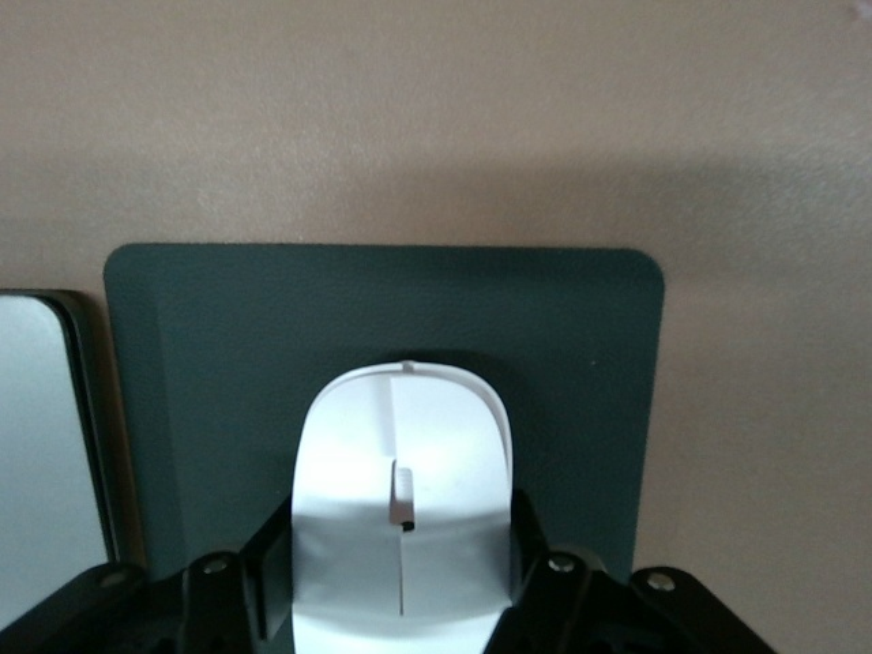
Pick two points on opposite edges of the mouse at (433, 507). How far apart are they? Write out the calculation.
True span: about 5.7 cm
Endpoints: (292, 507), (510, 507)
Apparent span = 510 - 292 = 218 px
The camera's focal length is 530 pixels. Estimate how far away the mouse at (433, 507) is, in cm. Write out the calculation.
Depth = focal length * true span / apparent span = 530 * 5.7 / 218 = 13.9 cm
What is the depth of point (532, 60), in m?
0.134
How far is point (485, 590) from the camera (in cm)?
13.8
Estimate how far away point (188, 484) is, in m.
0.166
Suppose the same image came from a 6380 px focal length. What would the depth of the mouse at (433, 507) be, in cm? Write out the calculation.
Depth = focal length * true span / apparent span = 6380 * 5.7 / 218 = 166.8 cm
